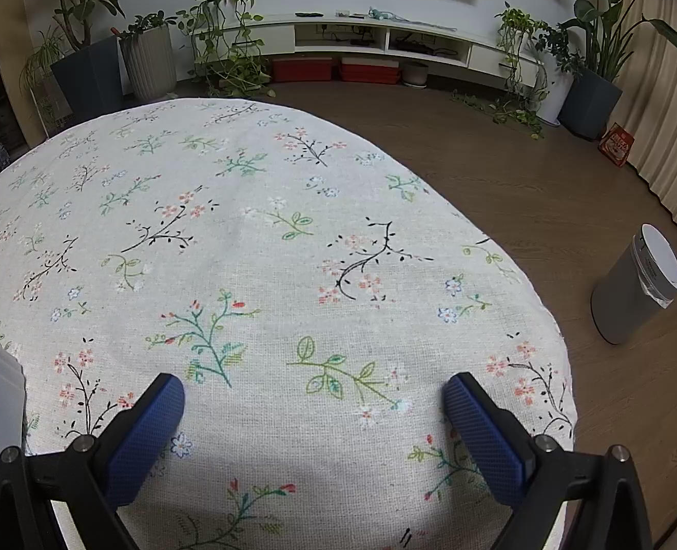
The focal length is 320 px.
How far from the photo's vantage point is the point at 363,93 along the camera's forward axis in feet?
4.85

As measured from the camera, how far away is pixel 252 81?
1.35 meters

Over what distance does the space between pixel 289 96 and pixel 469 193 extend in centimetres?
103.3

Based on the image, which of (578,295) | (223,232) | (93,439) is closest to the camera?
(93,439)

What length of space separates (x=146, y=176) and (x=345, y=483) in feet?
0.74

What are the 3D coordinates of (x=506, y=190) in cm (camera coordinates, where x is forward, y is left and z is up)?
(102.9, -62.9, 31.7)

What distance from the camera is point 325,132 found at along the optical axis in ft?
0.76

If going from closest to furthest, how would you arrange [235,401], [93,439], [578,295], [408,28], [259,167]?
[93,439]
[235,401]
[259,167]
[578,295]
[408,28]

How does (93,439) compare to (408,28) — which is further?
(408,28)

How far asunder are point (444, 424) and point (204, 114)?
308mm

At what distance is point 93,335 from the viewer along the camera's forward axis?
114 mm

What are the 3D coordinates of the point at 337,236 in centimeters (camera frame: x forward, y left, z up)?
(16.0, 0.0, 1.9)

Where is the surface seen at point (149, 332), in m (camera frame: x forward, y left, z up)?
(0.120, 0.083, -0.025)

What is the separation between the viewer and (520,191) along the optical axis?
1.04 m

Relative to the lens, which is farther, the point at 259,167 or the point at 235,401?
the point at 259,167

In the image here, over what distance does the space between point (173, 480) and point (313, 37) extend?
1.99m

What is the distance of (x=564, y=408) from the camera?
0.10m

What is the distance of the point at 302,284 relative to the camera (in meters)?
0.14

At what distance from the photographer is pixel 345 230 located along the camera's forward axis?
0.537ft

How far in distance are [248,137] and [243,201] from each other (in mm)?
82

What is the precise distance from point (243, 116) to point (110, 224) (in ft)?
0.50

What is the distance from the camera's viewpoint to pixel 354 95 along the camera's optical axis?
1.45 m

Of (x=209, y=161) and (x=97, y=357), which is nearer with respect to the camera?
(x=97, y=357)
